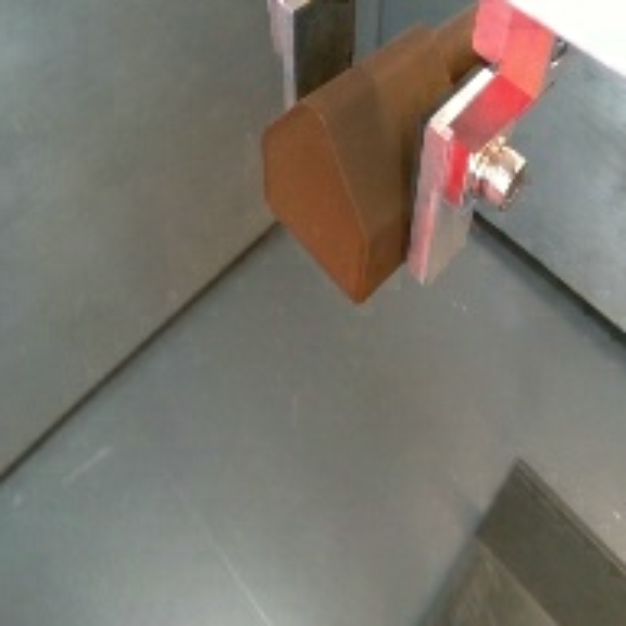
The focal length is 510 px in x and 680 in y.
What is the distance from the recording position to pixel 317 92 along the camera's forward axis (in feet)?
0.387

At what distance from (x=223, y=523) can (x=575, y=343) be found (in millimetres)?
241

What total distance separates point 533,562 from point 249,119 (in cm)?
27.3

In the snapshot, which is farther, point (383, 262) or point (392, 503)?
point (392, 503)

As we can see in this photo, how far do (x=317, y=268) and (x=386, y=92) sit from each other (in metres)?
0.245

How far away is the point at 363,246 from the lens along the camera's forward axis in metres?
0.119

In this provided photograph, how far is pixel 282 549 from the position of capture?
28.3cm

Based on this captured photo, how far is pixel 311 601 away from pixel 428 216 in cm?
20.7

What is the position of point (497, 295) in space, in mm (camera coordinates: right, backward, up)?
(129, -352, 9)

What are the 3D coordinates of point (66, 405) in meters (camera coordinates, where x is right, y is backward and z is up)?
(-0.147, -0.313, -0.042)

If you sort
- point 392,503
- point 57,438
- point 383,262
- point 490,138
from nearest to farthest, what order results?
1. point 490,138
2. point 383,262
3. point 392,503
4. point 57,438

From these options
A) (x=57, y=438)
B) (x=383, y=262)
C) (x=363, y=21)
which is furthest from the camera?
(x=363, y=21)

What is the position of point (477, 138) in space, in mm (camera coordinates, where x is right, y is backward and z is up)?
(33, -101, 26)

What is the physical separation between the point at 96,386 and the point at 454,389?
22.4 cm

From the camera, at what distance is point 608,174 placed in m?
0.327

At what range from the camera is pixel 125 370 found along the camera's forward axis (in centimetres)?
33.3

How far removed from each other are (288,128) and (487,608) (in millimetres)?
223

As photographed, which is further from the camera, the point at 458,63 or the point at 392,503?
the point at 392,503

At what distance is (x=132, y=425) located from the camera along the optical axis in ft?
1.040

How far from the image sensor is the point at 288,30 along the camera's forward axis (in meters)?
0.127

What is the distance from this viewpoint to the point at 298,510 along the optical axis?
29.2 centimetres

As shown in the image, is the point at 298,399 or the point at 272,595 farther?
the point at 298,399

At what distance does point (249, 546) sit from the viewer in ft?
0.934
